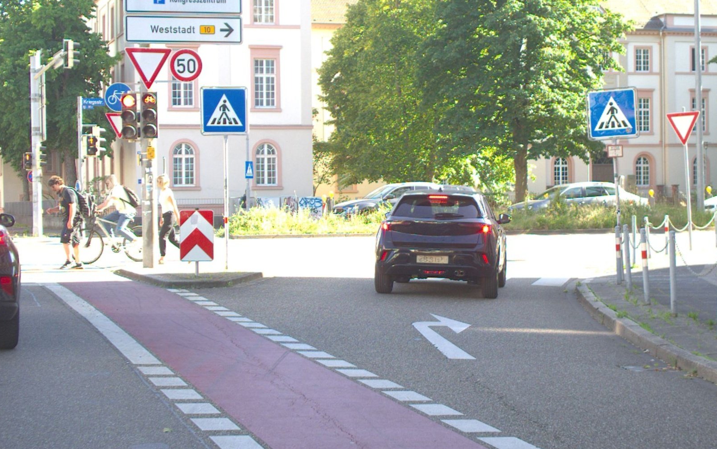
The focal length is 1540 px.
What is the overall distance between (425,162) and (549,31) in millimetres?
11722

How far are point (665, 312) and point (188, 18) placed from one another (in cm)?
1201

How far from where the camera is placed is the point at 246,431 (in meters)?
9.68

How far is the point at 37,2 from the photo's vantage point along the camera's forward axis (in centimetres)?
7610

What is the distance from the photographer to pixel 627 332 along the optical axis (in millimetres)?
17613

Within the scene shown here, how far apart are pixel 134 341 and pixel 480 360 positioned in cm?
335

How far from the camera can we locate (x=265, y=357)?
45.4 feet

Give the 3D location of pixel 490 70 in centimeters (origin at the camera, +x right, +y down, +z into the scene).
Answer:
(589, -680, 6847)

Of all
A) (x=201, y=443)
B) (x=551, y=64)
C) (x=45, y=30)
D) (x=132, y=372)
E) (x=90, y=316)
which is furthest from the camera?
(x=45, y=30)

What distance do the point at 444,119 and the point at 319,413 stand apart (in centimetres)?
6776

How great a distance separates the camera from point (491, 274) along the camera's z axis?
21177 mm

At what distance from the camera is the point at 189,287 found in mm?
22108

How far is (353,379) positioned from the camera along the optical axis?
12.4 m

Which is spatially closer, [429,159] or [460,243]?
[460,243]

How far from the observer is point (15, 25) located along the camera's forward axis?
75.6 meters

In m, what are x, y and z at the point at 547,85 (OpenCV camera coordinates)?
(8.21, -6.03, 66.94)

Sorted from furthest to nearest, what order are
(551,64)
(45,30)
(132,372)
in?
(45,30) → (551,64) → (132,372)

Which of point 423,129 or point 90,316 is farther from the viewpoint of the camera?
point 423,129

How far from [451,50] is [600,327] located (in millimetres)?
50997

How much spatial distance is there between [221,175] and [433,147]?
34.6 feet

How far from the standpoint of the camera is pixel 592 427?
33.4ft

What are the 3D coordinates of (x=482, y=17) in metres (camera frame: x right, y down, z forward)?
(5.50, -9.15, 68.45)
